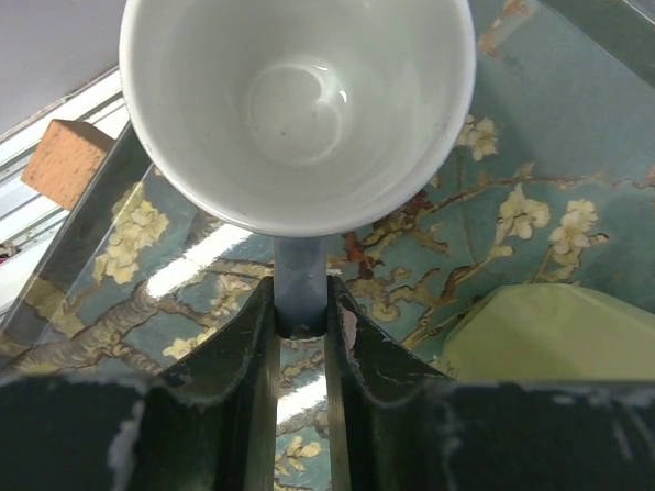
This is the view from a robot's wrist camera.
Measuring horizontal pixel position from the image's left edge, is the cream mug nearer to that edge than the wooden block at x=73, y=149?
No
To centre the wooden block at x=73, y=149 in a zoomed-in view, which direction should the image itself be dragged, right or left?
Right
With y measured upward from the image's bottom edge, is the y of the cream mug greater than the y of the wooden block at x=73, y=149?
Yes
